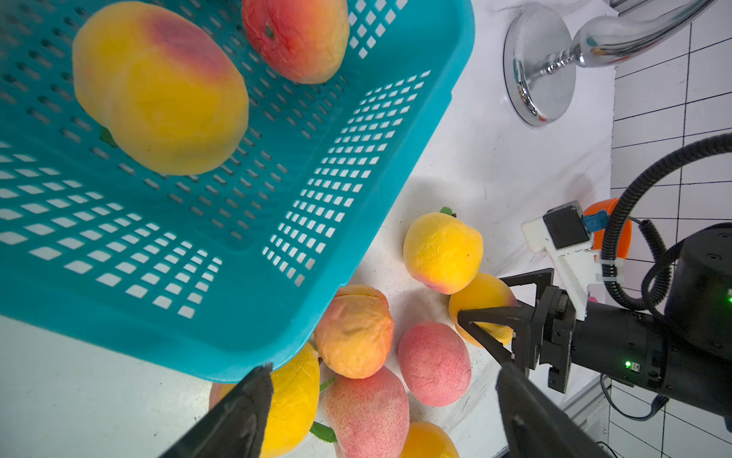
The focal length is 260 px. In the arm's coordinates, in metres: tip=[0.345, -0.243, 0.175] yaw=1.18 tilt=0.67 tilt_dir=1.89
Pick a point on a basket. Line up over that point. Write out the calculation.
Basket: at (191, 272)
Where the gripper would land: (288, 282)
Error right in the picture ~ -0.065 m
Error up in the picture ~ 0.024 m
Picture right, in the arm's axes = (cos(yaw), sin(yaw)) = (cos(1.18), sin(1.18)) = (0.381, 0.925)
Picture up, in the arm's axes = (-sin(yaw), cos(yaw)) = (-0.925, 0.381)
Move = error right * picture right + error up * picture up = -0.065 * (0.381, 0.925) + 0.024 * (-0.925, 0.381) = (-0.047, -0.051) m
Goal = tip + move = (0.345, -0.243) + (-0.047, -0.051) = (0.298, -0.294) m
Distance to move = sqrt((-0.047)**2 + (-0.051)**2) = 0.069 m
Already lined up (within 0.02 m)? 0.069 >= 0.02, so no
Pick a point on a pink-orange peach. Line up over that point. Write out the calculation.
Pink-orange peach: at (296, 31)
Where the gripper would land: (288, 282)
Error right in the picture ~ -0.006 m (measured parallel to the ground, though from here the point appears right of the landing spot)
Error up in the picture ~ 0.162 m
Picture right, in the arm's axes = (cos(yaw), sin(yaw)) = (cos(1.18), sin(1.18)) = (0.381, 0.925)
Picture up, in the arm's axes = (-sin(yaw), cos(yaw)) = (-0.925, 0.381)
Move = error right * picture right + error up * picture up = -0.006 * (0.381, 0.925) + 0.162 * (-0.925, 0.381) = (-0.152, 0.056) m
Goal = tip + move = (0.345, -0.243) + (-0.152, 0.056) = (0.193, -0.187) m
Distance to move = sqrt((-0.152)**2 + 0.056**2) = 0.162 m
Already lined up (within 0.02 m)? 0.162 >= 0.02, so no
